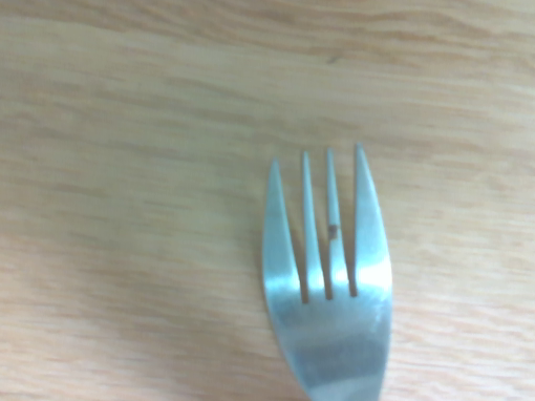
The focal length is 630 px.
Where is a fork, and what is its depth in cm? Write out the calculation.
Pixel: (334, 336)
Edges: (270, 315), (390, 298)
Size in the image = sqrt((390 - 270)**2 + (315 - 298)**2) = 121 px
Actual size ~ 2.7 cm
Distance = focal length * actual size / size in the image = 630 * 2.7 / 121 = 14.1 cm
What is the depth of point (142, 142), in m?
0.14
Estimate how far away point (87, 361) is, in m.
0.15
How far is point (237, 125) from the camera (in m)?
0.14
